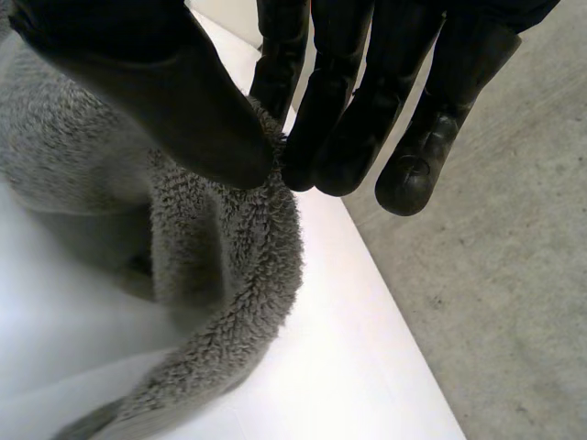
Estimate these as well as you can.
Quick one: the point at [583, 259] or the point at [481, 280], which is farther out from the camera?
the point at [481, 280]

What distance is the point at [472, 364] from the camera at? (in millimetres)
622 millimetres

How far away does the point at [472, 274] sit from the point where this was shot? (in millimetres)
632 millimetres

